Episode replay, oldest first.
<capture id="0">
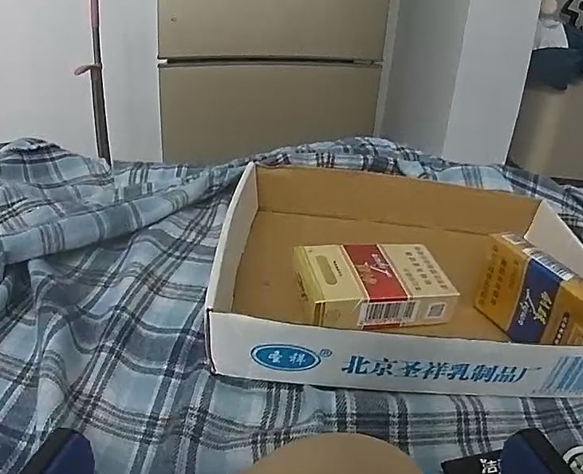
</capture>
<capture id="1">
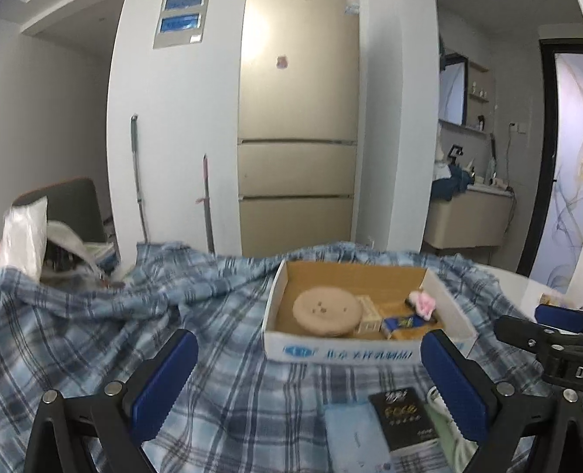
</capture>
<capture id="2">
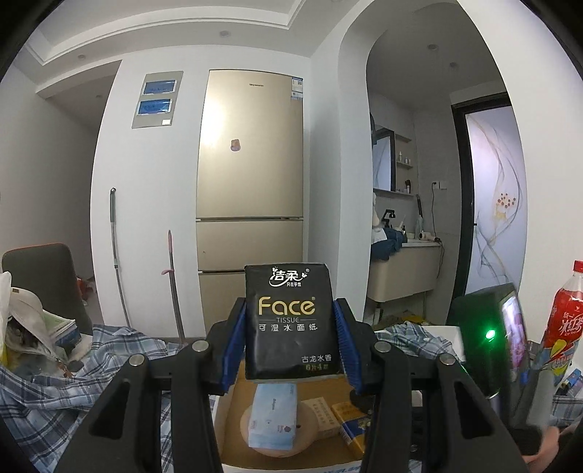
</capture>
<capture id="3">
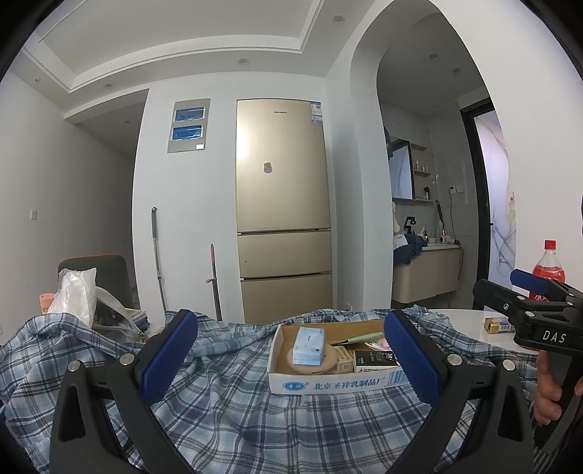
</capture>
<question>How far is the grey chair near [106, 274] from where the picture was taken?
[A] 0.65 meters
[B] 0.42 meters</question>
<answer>A</answer>
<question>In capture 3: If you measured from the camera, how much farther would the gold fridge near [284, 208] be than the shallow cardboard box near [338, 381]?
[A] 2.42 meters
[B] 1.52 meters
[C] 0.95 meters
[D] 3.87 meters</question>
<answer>C</answer>
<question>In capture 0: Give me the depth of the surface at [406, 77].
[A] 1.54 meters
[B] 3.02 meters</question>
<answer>A</answer>
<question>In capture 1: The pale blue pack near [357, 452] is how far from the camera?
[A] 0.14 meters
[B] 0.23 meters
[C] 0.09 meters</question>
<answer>A</answer>
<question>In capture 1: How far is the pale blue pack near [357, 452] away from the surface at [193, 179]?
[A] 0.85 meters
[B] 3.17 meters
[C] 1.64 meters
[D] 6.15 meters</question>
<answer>C</answer>
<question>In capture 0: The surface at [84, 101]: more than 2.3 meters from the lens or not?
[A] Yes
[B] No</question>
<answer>B</answer>
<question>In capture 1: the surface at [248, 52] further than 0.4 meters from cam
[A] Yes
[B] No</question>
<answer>A</answer>
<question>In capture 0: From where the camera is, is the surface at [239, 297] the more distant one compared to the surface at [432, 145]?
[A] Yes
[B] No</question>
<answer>B</answer>
